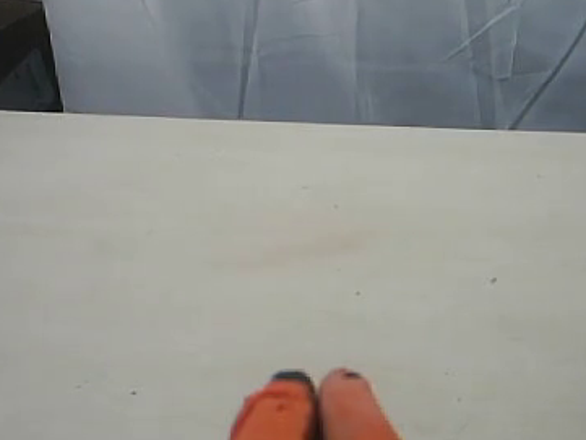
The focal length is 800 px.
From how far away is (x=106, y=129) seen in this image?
2.305ft

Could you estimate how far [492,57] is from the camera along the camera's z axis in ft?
2.698

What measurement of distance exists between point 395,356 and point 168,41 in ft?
1.680

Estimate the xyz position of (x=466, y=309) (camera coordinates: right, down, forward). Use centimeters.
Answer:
(10.3, 5.3, 47.1)

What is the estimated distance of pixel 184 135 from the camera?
0.692 meters

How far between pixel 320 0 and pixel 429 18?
11.2 centimetres

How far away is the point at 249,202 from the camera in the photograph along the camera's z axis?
58.7 cm

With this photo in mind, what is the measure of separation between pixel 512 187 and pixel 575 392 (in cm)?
23.0

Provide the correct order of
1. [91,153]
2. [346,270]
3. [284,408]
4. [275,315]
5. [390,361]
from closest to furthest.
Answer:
[284,408] < [390,361] < [275,315] < [346,270] < [91,153]

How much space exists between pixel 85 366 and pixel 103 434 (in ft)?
0.175

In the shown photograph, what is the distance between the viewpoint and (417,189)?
0.605m

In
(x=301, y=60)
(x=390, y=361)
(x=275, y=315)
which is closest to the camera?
(x=390, y=361)

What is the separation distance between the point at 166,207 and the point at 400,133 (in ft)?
0.751

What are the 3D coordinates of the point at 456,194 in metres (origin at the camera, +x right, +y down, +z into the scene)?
(0.123, -0.020, 0.597)

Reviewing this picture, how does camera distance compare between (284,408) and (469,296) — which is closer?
(284,408)

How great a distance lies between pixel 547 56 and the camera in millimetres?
816

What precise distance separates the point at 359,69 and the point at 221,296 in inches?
16.80

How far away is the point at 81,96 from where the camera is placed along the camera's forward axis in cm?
86.5

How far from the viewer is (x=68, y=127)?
2.317 feet

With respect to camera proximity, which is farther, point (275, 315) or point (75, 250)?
point (75, 250)

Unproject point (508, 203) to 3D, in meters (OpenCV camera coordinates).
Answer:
(0.159, -0.012, 0.585)

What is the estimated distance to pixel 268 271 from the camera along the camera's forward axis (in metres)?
0.506
